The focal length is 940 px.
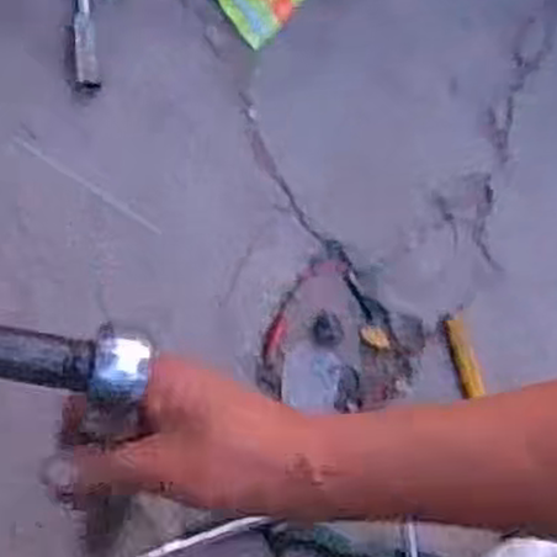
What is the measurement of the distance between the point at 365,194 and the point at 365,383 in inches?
5.44

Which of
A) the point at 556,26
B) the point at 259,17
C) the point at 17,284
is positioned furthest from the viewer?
the point at 556,26

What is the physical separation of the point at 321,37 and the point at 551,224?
0.221 meters

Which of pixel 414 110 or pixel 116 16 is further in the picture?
pixel 414 110

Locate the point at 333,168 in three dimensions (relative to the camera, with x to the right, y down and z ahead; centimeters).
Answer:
(3.9, -8.0, 70.4)

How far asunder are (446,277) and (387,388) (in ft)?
0.303

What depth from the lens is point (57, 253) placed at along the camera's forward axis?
0.634 metres

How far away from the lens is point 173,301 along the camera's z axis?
65.6cm

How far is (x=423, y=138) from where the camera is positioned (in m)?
0.721

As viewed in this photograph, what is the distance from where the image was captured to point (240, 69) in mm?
685

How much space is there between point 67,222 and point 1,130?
7.7 cm

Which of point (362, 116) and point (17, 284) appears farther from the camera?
point (362, 116)

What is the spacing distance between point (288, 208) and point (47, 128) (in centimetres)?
18.1

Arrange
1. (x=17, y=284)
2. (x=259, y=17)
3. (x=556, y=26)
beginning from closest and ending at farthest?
1. (x=17, y=284)
2. (x=259, y=17)
3. (x=556, y=26)

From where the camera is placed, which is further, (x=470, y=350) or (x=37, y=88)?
(x=470, y=350)

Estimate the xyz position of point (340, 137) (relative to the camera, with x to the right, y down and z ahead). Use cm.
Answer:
(4.4, -10.3, 70.9)

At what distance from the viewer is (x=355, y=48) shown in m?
0.715

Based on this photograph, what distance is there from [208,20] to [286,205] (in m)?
0.143

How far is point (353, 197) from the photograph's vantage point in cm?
70.4

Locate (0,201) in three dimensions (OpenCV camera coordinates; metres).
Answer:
(-0.189, -0.053, 0.626)

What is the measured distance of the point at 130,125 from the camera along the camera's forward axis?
655mm

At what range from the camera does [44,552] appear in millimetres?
602

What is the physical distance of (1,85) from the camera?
2.079 feet
